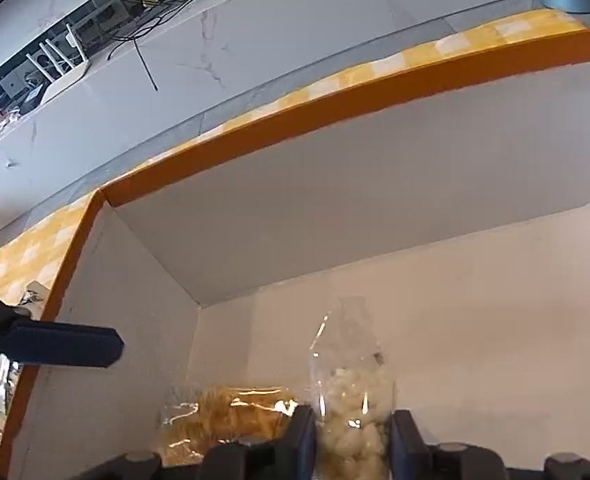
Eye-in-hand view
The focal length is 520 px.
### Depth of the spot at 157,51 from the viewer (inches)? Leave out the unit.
56.7

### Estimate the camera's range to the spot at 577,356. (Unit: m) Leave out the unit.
0.214

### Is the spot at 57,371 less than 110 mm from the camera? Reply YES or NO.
NO

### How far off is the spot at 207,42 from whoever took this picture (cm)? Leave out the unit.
143.5

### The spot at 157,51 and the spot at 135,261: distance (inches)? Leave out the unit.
51.8

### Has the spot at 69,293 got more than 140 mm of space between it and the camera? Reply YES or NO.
YES

